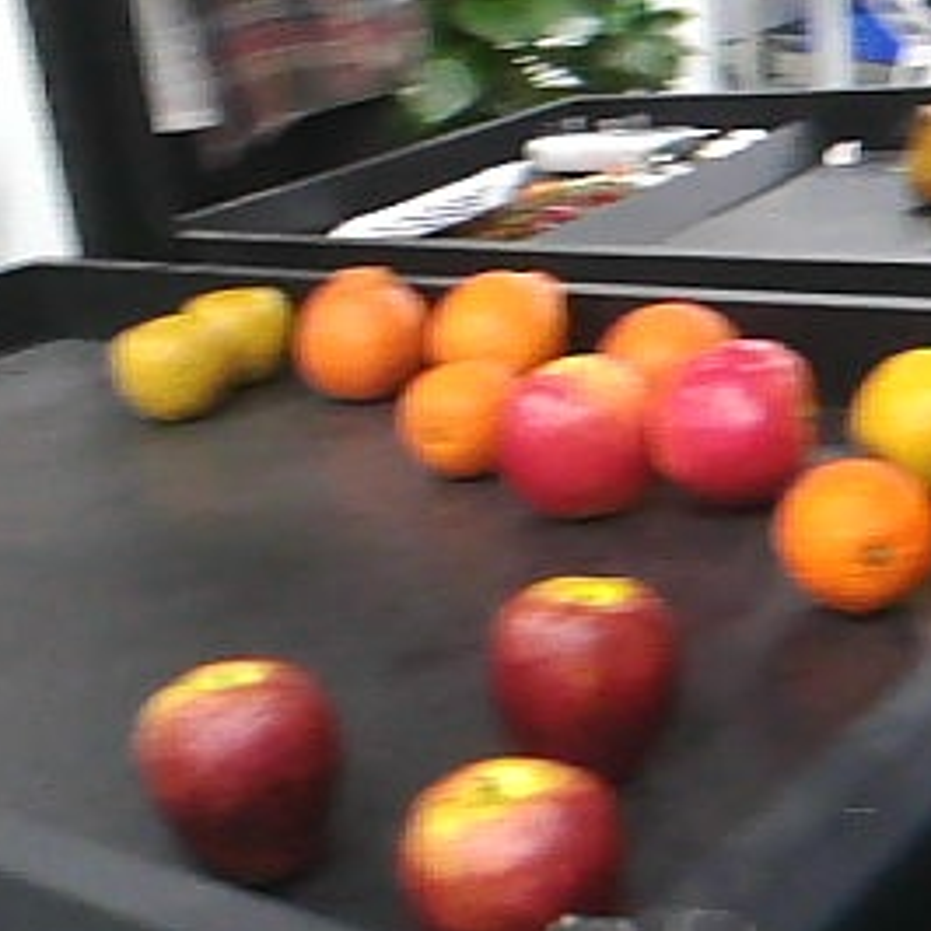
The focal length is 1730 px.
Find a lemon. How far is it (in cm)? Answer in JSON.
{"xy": [173, 362], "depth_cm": 129.0}
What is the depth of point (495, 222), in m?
1.694
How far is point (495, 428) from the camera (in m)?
1.080
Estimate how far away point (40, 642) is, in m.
0.930
